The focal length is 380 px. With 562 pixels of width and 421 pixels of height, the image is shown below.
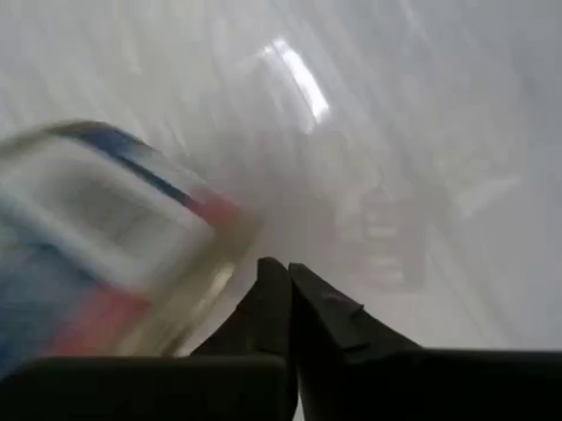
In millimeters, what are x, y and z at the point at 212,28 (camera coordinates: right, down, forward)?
(-23, -62, 126)

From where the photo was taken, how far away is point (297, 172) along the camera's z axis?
134 millimetres

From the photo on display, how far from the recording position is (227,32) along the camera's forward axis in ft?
0.416

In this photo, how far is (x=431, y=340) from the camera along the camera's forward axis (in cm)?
14.6

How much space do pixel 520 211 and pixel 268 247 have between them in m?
0.091

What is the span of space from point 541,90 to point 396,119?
0.050 meters

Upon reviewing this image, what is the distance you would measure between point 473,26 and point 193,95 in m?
0.098

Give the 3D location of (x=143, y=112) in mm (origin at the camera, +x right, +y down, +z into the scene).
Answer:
(-48, -34, 128)

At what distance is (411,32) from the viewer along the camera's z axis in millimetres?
131

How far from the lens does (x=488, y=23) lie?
0.434 ft

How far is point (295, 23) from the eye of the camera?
0.420ft

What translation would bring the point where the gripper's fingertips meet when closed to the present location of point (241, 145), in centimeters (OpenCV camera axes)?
(-1.5, -4.2, 2.2)

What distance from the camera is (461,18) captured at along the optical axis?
13.1 centimetres

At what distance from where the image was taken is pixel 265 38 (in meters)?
0.128

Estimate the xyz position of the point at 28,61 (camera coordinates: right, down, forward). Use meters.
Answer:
(-0.088, -0.052, 0.123)

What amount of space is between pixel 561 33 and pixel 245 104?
0.109 meters

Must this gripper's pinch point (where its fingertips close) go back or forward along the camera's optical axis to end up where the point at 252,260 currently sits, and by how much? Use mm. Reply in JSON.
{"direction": "forward", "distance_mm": 28}

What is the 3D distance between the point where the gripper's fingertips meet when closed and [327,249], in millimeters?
33

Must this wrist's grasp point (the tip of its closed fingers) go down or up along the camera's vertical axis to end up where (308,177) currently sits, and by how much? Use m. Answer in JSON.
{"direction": "up", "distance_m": 0.031}

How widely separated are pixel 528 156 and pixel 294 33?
0.093m

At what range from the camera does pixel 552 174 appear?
0.461 feet

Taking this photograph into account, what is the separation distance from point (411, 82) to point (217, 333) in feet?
0.361
